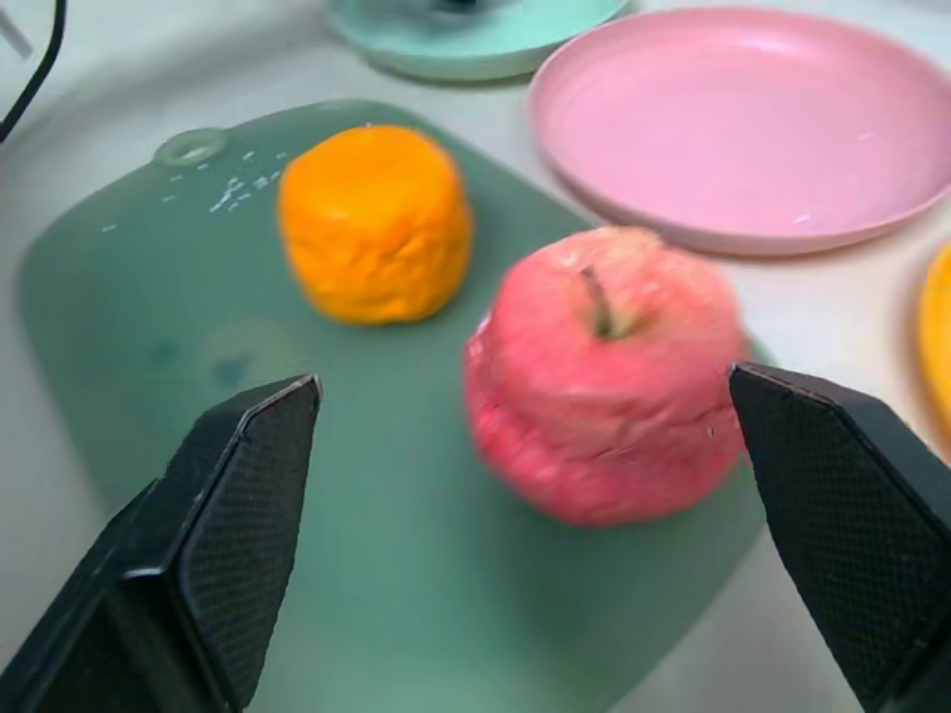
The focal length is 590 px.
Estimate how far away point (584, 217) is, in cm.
26.4
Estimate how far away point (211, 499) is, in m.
0.062
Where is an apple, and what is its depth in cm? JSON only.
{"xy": [609, 372], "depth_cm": 12.9}
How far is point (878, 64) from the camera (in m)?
0.295
